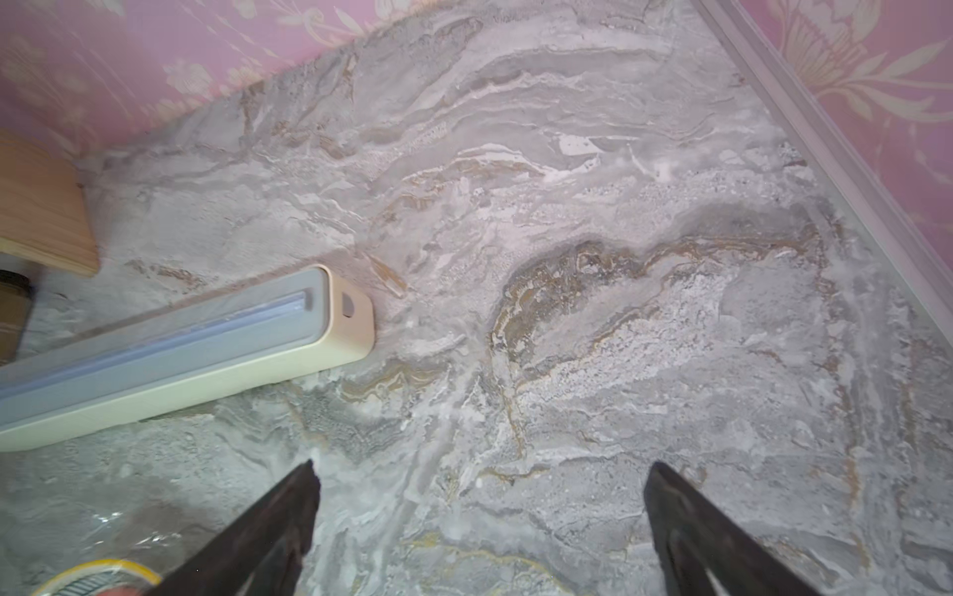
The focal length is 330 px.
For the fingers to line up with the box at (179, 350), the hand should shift 20.5 centimetres left.
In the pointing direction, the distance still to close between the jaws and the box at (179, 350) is 12.4 centimetres.
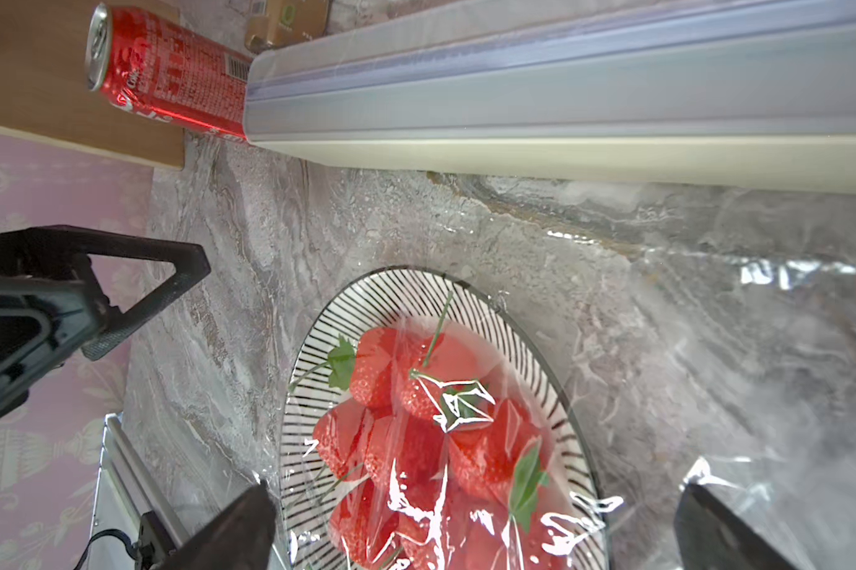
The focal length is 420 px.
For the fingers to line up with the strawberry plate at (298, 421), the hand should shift 10.7 centimetres left.
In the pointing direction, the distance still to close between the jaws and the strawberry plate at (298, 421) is 12.8 centimetres.
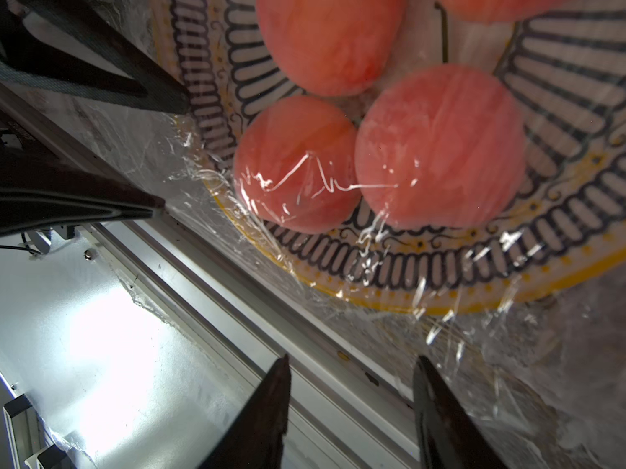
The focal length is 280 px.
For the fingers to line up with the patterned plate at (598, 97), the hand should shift 7.2 centimetres right.
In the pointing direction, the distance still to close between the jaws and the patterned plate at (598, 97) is 2.6 centimetres.
